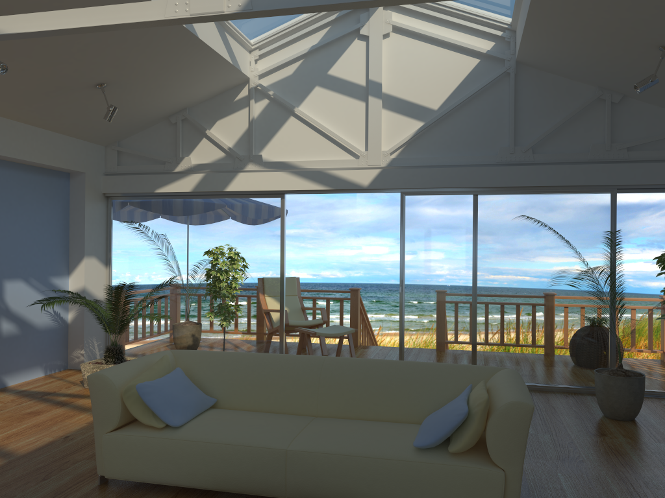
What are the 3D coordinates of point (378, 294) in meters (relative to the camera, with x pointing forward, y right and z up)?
(12.64, 1.00, -1.00)

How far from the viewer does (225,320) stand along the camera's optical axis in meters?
5.75

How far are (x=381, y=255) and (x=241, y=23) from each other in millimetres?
7510

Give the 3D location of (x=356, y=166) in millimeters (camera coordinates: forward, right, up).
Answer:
(6032, 255, 860)

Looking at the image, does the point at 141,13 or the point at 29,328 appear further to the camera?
the point at 29,328

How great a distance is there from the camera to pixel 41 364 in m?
6.06

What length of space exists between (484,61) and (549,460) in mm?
3866

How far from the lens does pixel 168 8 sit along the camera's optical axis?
2.21 m

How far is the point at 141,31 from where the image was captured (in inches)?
186

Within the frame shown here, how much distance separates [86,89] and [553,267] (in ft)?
15.6

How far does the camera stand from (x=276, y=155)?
6321mm

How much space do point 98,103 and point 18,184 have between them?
1.14 m

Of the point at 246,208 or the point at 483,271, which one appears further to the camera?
the point at 246,208

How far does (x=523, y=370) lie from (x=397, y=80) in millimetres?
3218

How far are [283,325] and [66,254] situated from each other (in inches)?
100

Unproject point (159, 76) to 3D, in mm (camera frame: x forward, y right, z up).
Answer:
(5576, -1676, 1676)

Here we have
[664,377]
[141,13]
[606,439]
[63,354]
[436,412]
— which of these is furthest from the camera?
[63,354]

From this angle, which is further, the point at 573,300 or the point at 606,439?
the point at 573,300

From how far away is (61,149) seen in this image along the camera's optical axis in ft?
19.8

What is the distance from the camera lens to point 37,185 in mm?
5978

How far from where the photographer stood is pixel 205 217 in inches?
257

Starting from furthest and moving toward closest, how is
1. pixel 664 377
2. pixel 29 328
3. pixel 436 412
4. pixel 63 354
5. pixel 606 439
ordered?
pixel 63 354 > pixel 29 328 > pixel 664 377 > pixel 606 439 > pixel 436 412

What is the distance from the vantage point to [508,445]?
2.74 m
